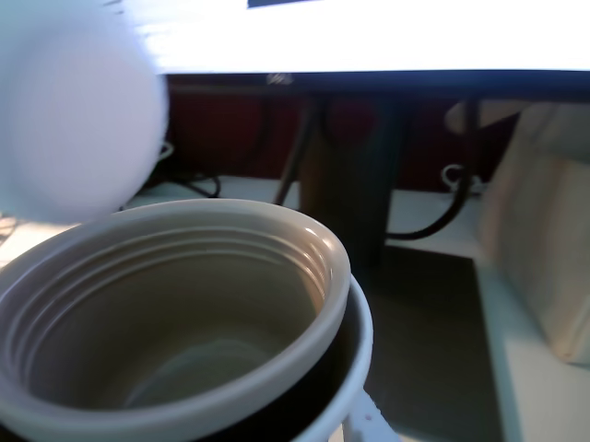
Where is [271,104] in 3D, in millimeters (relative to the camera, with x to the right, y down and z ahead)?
(-37, -178, 432)

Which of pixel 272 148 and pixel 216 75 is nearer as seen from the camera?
pixel 216 75

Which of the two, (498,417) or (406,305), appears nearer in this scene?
(498,417)

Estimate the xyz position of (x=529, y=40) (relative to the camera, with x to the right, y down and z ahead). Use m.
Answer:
(0.078, -0.065, 0.102)

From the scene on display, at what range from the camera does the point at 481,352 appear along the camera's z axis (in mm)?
180

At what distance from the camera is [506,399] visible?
158 millimetres

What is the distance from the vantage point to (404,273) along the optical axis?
24.7cm

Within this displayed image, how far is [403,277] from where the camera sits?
24.3cm

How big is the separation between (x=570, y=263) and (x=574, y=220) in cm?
2.4

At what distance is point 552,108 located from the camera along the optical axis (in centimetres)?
23.6

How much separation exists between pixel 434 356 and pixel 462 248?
0.141 meters

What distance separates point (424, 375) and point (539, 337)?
0.087m

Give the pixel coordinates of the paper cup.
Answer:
(176, 322)

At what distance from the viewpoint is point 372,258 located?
0.823 feet

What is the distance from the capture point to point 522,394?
16.0 cm

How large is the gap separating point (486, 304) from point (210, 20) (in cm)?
24.6

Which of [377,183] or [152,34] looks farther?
[377,183]

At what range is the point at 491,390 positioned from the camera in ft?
0.520
